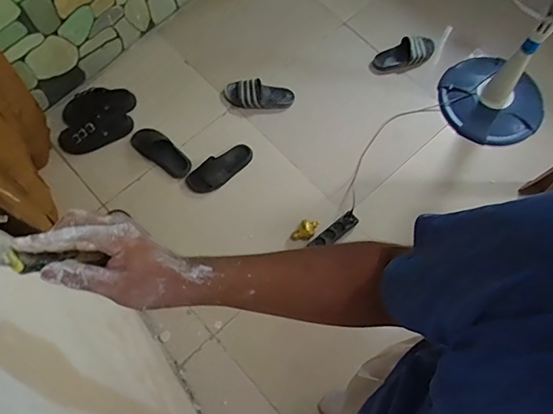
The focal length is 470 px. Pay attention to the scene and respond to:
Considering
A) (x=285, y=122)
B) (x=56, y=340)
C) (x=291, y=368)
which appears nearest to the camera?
(x=56, y=340)

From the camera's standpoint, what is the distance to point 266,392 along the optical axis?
4.715ft

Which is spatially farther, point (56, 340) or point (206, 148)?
point (206, 148)

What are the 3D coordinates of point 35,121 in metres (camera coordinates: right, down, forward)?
(-0.807, -0.286, 1.561)

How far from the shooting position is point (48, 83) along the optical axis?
1692mm

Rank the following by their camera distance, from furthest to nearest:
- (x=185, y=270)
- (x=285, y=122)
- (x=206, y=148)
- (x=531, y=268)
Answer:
1. (x=285, y=122)
2. (x=206, y=148)
3. (x=185, y=270)
4. (x=531, y=268)

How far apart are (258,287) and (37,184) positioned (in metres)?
1.035

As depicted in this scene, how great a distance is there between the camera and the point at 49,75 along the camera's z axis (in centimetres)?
165.4

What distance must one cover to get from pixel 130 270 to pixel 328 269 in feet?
0.605

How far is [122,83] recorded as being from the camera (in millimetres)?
1889

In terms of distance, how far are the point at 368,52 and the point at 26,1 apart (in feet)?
3.959

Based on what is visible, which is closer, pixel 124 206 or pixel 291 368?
pixel 291 368

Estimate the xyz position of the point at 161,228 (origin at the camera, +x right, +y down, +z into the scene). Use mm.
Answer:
(-417, 79, 1685)

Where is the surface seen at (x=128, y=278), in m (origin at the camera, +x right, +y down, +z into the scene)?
(-0.129, 0.063, 0.407)

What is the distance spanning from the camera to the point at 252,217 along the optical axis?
1671 mm

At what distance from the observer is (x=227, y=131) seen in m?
1.683

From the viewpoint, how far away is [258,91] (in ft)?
5.773

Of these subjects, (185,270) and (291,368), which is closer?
(185,270)

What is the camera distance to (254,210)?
167.0 centimetres

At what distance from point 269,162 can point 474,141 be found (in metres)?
0.803

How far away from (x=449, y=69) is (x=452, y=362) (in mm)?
1818

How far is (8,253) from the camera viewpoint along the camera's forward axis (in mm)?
380

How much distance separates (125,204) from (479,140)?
4.449 feet
